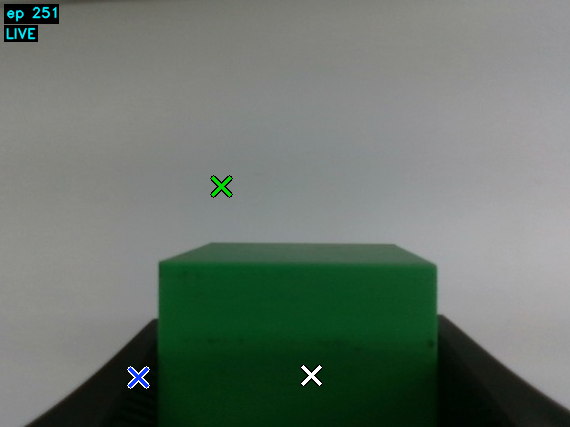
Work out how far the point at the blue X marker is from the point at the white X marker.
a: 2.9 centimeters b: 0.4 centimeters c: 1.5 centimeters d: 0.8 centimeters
a
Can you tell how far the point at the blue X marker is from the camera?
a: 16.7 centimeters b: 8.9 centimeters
b
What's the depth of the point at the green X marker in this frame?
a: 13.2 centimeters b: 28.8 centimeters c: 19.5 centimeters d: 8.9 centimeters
b
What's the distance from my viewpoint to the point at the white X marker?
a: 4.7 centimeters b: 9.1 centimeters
b
